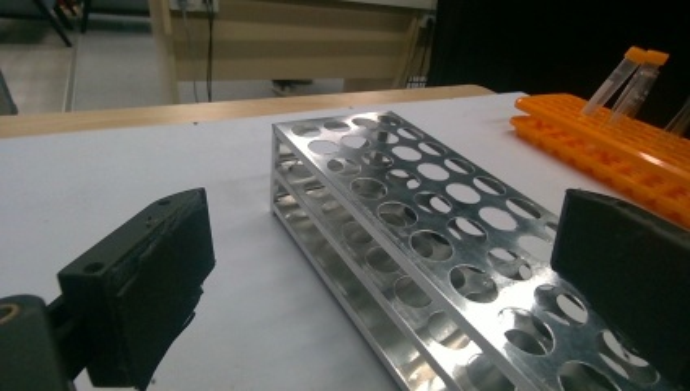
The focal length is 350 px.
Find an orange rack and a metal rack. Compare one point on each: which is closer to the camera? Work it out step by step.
Orange rack: at (625, 152), depth: about 36.5 cm
Metal rack: at (425, 240), depth: about 15.3 cm
Compare the depths: 15.3 < 36.5
Closer: metal rack
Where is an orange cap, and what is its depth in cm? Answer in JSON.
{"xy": [635, 54], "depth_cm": 39.0}
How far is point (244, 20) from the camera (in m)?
1.406
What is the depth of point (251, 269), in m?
0.218
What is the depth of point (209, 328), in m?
0.180
